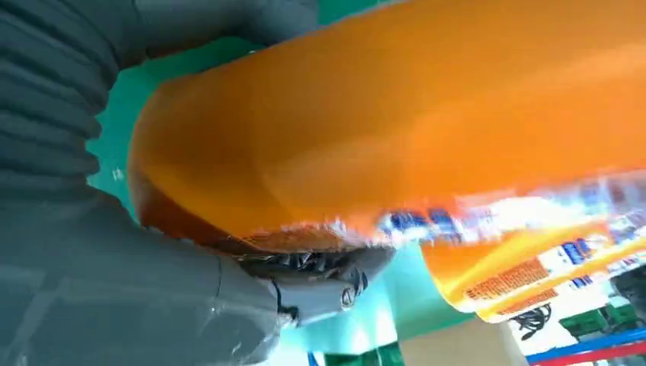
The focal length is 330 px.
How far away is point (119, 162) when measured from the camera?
0.176 meters

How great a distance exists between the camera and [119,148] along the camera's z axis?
0.169 meters
